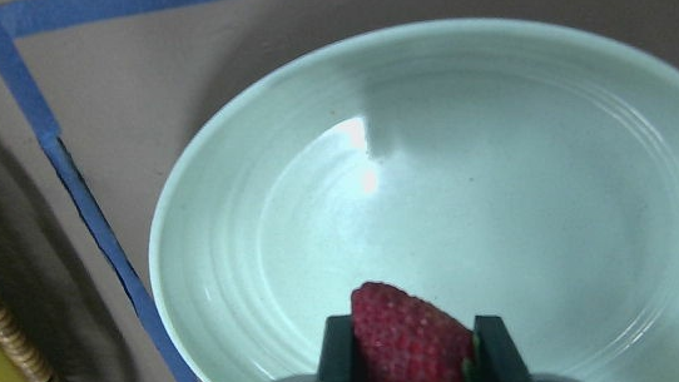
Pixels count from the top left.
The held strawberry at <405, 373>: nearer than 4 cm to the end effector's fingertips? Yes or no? yes
